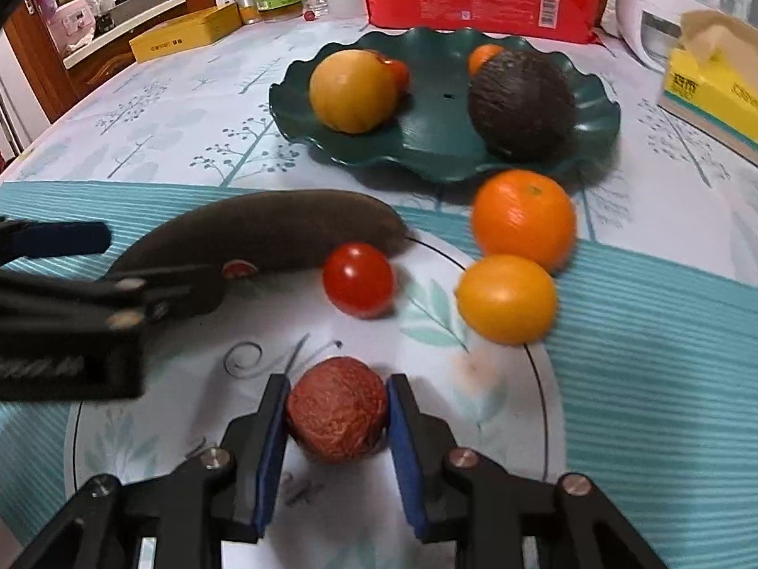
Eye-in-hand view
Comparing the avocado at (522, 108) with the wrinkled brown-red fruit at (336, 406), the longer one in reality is the avocado.
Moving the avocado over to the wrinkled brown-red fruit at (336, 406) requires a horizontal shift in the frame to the left.
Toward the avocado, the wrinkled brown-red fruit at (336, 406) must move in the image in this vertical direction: up.
